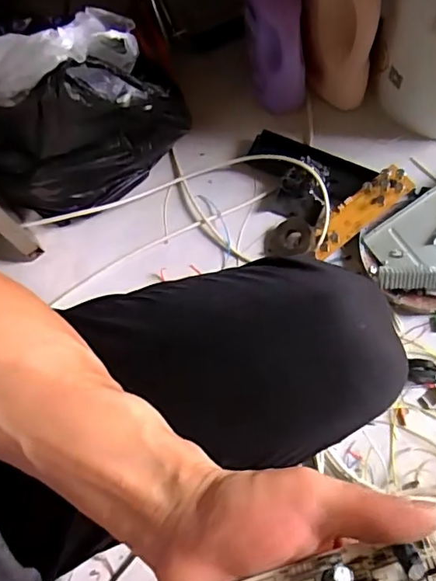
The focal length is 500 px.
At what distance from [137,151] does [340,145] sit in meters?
0.36

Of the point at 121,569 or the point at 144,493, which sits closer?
the point at 144,493

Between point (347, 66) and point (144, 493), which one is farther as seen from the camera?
point (347, 66)

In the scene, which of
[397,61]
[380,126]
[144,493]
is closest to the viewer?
[144,493]

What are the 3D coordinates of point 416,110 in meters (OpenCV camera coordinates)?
(0.325, -0.297, 0.775)

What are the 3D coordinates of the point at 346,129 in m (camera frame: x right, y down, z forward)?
(0.233, -0.295, 0.874)

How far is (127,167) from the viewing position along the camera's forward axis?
81.0 centimetres

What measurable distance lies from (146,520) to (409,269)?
1.947 feet

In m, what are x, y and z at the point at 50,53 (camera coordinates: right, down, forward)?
(-0.183, -0.262, 0.546)

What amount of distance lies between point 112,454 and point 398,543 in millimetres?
153

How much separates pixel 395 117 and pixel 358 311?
61.7cm

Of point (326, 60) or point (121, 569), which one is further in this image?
point (326, 60)

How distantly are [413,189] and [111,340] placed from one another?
23.65 inches

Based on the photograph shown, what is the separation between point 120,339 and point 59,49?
37.6cm

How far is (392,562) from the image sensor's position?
24.1 cm

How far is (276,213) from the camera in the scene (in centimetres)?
81.4

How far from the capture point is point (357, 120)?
34.03 inches

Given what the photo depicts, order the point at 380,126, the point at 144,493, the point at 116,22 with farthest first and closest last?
the point at 380,126, the point at 116,22, the point at 144,493

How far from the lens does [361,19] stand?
712mm

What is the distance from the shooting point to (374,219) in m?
0.77

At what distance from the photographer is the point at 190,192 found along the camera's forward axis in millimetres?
834

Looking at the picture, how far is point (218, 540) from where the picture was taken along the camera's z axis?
0.25 meters

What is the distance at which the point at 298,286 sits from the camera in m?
0.34
